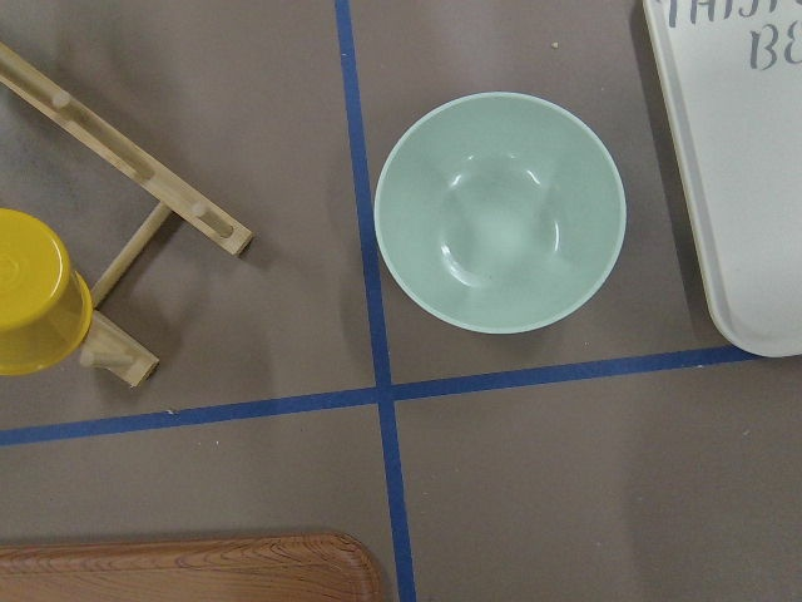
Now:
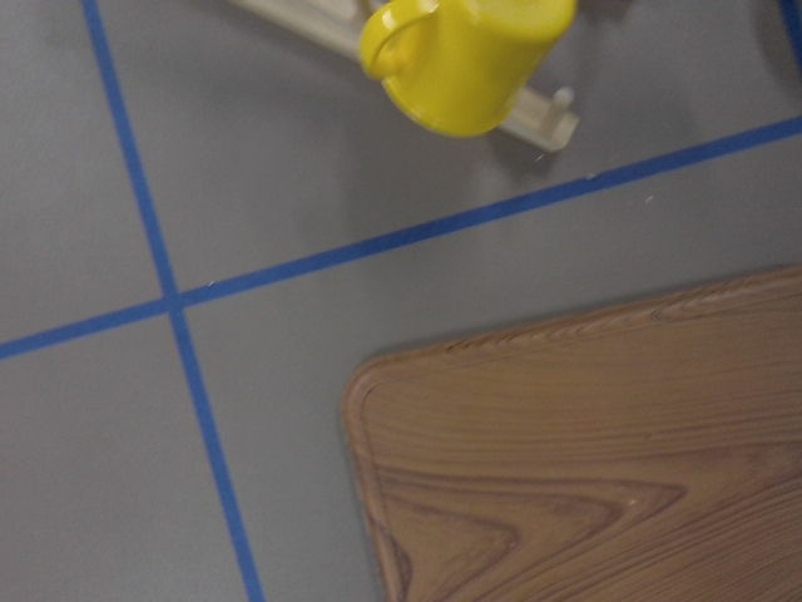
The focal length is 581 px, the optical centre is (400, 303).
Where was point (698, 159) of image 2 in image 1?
[268, 414]
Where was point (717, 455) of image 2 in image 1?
out of view
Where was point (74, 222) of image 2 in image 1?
out of view
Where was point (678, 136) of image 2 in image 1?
[255, 388]
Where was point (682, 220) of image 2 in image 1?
[243, 468]
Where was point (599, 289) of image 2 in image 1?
[157, 521]
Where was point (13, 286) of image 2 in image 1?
out of view
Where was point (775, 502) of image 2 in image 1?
out of view
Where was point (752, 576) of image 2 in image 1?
out of view
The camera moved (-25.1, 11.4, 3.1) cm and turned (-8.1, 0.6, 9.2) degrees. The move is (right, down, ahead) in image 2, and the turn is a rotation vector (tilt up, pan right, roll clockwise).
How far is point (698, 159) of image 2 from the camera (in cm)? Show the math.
Same point in image 1: (268, 414)
Lens distortion: small
Corrected for the turn = (268, 414) rotated by (8.1, -0.6, -9.2) degrees = (277, 351)
Parallax in x = 277 - 698 = -421 px
Pixels from centre = 277 - 400 = -123 px
Depth = (focal length * move right - pixels from centre * move ahead) / parallax = (581 * (-25.1) - (-123) * 3.1) / (-421) = (-14583.1 - (-381.3)) / (-421) = -14201.8 / (-421) = 33.7 cm
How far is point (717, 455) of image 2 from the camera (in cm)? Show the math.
Same point in image 1: out of view, so can't triangulate
Depth by eye ≈ 32.4 cm
